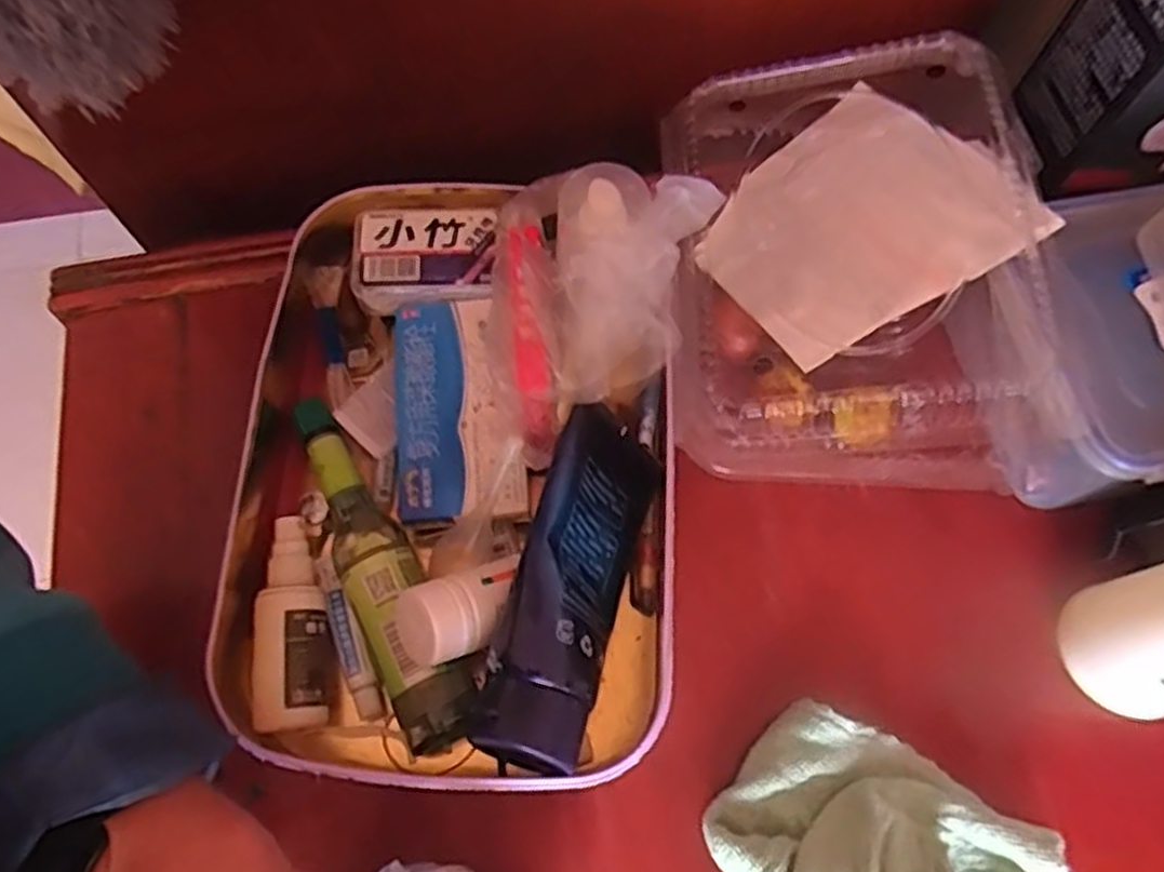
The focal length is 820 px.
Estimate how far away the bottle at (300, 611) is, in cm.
39.4
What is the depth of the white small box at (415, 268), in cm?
44.8
